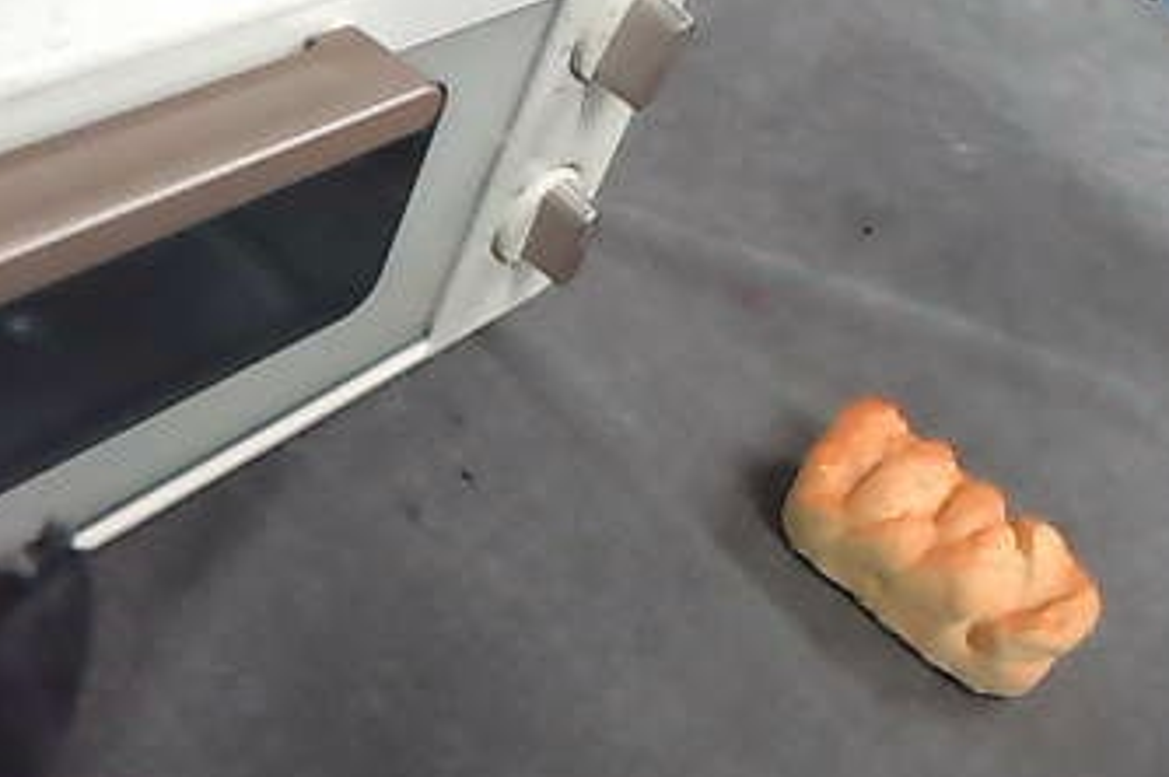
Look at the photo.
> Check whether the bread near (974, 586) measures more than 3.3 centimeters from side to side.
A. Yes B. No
A. Yes
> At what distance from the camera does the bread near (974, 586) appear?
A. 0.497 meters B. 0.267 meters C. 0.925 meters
A. 0.497 meters
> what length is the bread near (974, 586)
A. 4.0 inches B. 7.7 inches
A. 4.0 inches
